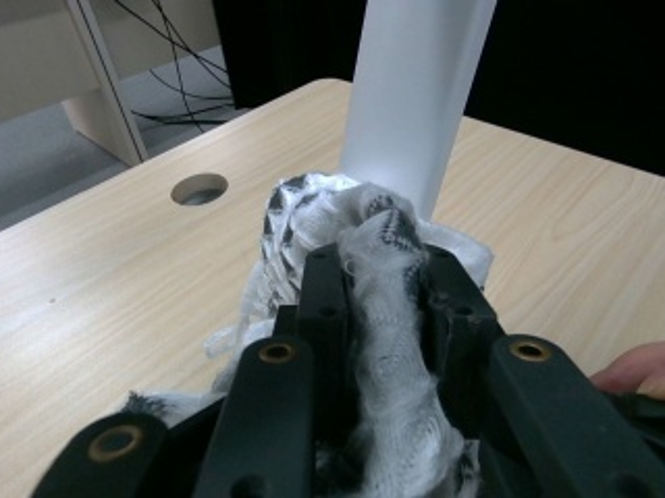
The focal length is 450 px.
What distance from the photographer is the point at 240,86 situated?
1.50 m

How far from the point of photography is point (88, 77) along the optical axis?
1386mm

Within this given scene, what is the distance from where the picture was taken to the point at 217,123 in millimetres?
1839

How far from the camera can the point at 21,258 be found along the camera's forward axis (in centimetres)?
34.3

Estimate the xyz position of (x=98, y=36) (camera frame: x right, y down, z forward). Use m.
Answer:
(-0.695, -0.635, 1.341)

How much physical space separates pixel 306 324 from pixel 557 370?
0.129ft

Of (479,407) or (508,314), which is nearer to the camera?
(479,407)

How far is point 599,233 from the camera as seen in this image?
0.32m

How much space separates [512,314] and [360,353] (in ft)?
0.70

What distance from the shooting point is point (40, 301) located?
0.31 metres

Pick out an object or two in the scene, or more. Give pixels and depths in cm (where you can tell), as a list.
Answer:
- pale wooden table [59,301]: 30.7 cm
- cloth [360,235]

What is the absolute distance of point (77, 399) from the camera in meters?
0.25

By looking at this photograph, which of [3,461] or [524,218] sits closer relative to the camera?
[3,461]

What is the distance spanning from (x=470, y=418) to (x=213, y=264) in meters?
0.27

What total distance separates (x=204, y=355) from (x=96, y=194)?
22.3cm

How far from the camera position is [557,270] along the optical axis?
0.29m

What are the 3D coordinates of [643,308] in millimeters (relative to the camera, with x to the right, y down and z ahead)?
(189, 36, 268)
